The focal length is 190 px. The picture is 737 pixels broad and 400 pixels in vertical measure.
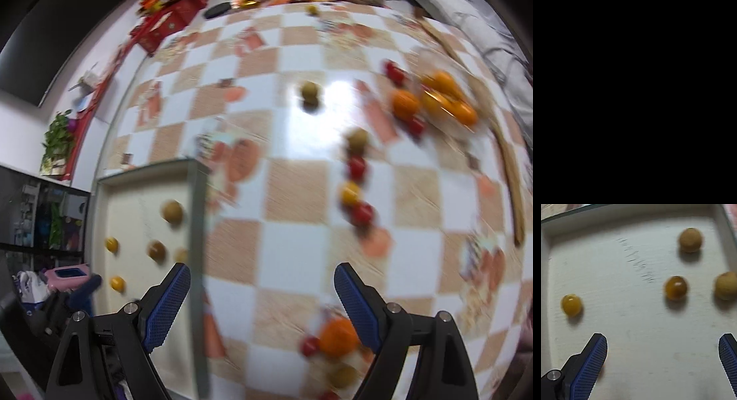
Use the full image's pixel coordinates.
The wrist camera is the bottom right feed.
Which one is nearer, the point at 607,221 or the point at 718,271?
the point at 718,271

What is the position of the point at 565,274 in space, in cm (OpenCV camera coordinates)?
(-8.4, -3.0, 20.7)

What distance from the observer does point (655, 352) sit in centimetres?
17.4

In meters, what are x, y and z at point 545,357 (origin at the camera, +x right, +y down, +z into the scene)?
(-0.100, 0.060, 0.183)

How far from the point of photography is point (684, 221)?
0.196m

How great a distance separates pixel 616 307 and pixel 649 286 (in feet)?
0.124

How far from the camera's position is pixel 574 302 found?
181 mm

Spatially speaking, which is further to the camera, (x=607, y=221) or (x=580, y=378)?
(x=607, y=221)

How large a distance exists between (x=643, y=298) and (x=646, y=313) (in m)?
0.015

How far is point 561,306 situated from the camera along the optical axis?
183mm

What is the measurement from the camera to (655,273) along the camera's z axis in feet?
0.619

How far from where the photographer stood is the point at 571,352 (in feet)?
0.617

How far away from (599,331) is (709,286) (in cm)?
11.6

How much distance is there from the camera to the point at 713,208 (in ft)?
0.610

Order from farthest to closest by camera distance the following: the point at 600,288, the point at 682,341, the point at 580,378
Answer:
the point at 600,288
the point at 682,341
the point at 580,378

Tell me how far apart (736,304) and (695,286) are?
0.044 metres

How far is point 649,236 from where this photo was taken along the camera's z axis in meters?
0.198

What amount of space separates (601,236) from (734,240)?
142 mm

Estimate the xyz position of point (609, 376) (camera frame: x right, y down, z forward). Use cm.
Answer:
(-3.0, 7.2, 17.7)

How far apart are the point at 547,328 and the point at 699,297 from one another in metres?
0.164

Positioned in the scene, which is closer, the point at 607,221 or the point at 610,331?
the point at 610,331

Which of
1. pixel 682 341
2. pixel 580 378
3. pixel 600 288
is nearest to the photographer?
pixel 580 378

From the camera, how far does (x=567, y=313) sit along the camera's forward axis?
182 mm
